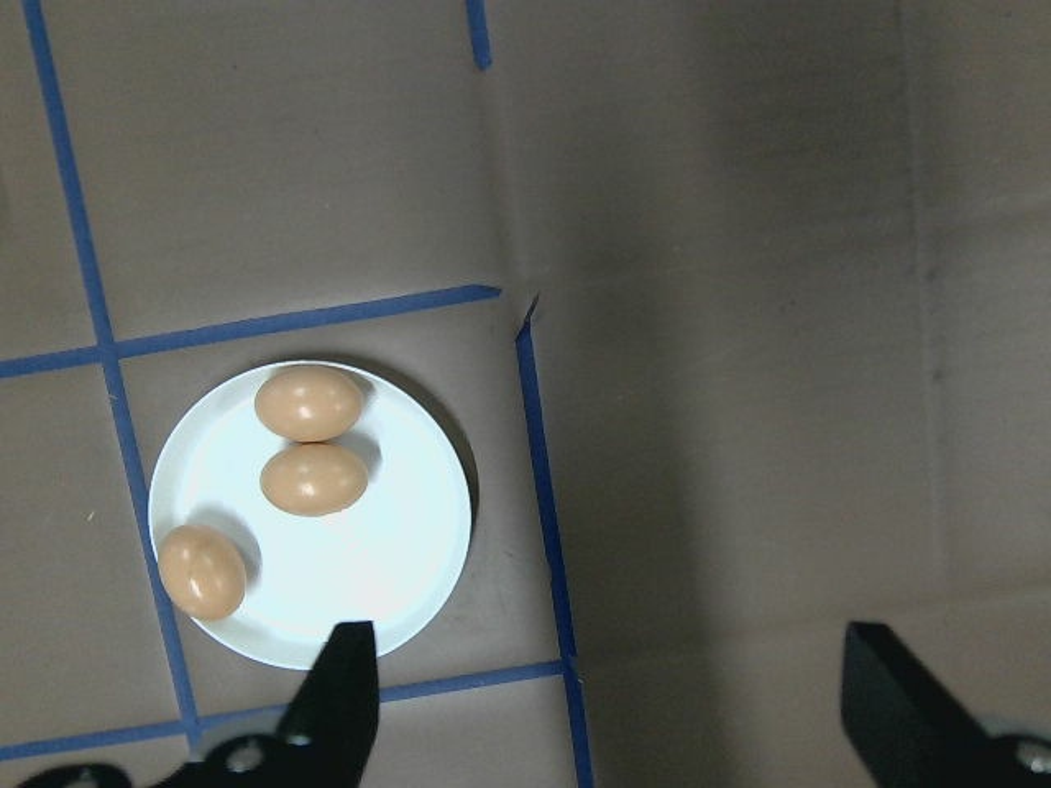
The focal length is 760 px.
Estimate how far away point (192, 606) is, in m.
0.42
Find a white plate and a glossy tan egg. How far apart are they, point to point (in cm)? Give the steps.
White plate: pixel (381, 562), depth ≈ 45.5 cm
Glossy tan egg: pixel (312, 480), depth ≈ 40.6 cm
Gap across the image ≈ 6.1 cm
Depth gap = 45.5 − 40.6 = 4.9 cm
Straight-line distance = √(gap across the image² + depth gap²) = √(6.1² + 4.9²) = 7.8 cm
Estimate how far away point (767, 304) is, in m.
0.44
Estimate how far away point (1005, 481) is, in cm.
45.9
